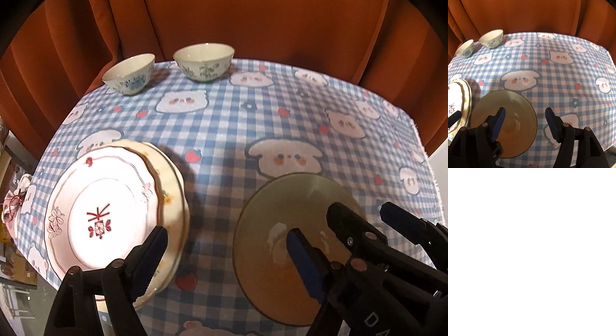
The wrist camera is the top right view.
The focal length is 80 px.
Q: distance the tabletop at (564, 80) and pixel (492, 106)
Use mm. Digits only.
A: 214
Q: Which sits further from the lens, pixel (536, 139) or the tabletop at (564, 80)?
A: tabletop at (564, 80)
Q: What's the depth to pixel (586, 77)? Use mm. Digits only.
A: 245
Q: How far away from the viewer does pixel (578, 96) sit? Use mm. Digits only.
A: 208
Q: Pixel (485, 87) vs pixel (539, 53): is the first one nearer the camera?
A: Yes
